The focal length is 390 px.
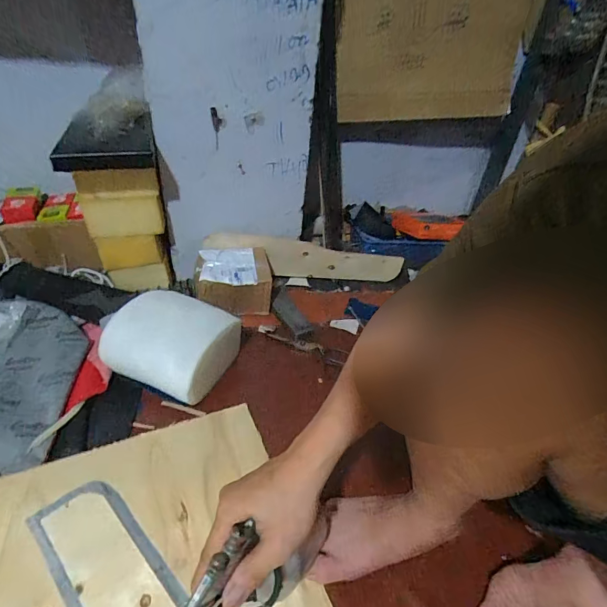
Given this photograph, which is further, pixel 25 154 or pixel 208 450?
pixel 25 154

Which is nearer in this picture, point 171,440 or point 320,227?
point 171,440

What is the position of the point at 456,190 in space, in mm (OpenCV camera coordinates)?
(504, -372, 1290)

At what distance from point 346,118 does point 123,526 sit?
1.000 metres

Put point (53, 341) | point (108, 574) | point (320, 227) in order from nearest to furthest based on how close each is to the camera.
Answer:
point (108, 574) < point (53, 341) < point (320, 227)

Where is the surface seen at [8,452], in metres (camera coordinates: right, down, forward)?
(-0.459, 0.232, 0.608)

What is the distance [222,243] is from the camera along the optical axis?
94.1 cm

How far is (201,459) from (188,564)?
0.142 metres

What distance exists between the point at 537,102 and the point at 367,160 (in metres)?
0.518

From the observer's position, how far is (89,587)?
18.98 inches

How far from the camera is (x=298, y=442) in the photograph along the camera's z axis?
14.98 inches

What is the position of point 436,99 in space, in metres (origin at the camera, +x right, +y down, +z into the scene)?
(0.386, -0.595, 1.139)

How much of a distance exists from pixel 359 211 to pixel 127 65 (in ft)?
2.318

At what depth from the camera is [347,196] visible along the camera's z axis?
117.3cm

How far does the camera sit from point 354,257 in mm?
1032

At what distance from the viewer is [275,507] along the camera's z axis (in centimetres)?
34.3

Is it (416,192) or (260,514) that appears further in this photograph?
(416,192)

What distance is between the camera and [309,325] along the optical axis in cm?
89.2

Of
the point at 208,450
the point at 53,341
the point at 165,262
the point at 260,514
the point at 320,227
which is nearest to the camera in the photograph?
the point at 260,514

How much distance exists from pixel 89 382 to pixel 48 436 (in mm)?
111

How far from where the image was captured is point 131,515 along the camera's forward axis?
548mm

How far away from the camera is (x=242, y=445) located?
640 mm

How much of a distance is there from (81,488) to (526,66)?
141.1 cm
